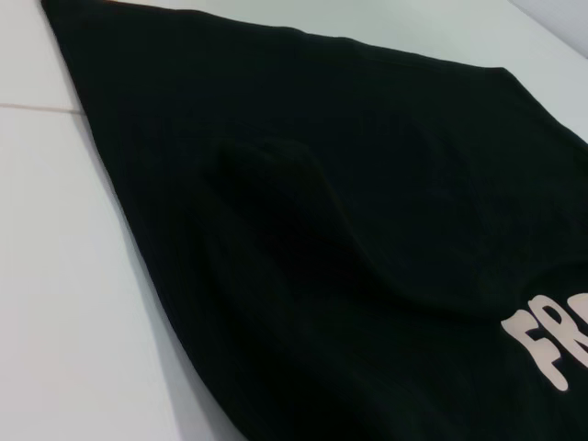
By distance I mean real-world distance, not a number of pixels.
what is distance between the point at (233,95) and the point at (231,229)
15.2 cm.
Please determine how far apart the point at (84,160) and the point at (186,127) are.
7.0 cm.
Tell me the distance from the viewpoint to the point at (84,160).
29.0 cm.
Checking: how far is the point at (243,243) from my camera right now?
26.8 cm.
